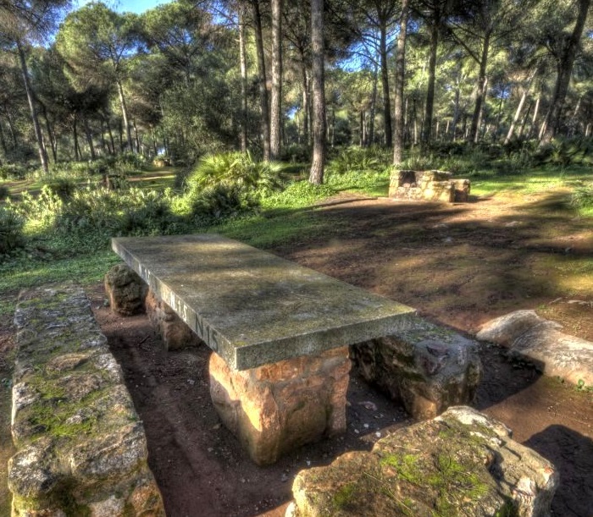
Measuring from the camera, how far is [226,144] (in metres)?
18.8

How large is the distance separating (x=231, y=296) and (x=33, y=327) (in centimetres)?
183

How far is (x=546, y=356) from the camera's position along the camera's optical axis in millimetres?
3297

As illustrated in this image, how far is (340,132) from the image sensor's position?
4753cm

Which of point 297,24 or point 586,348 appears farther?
point 297,24

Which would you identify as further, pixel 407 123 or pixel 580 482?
pixel 407 123

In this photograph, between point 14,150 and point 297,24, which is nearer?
point 297,24

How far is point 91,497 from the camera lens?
1.68 m

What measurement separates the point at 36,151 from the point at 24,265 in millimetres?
39258

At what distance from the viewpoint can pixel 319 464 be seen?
2434 millimetres

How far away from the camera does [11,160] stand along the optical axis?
29.1m

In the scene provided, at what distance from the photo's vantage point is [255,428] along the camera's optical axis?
234cm

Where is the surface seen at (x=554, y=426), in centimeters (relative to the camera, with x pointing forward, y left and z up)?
(272, -188, -122)

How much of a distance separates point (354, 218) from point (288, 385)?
7185 millimetres

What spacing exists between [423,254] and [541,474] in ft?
16.0

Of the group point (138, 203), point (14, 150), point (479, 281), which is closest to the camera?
point (479, 281)

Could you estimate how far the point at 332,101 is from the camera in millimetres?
37219

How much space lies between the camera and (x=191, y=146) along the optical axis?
18.2 m

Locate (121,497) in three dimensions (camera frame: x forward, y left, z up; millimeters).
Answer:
(1724, 808, -1103)

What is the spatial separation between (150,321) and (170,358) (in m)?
0.84

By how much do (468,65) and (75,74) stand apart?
32.1m

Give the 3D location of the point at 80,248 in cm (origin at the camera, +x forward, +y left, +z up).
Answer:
(878, 509, 24)

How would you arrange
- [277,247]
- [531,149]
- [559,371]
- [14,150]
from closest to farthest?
[559,371] → [277,247] → [531,149] → [14,150]
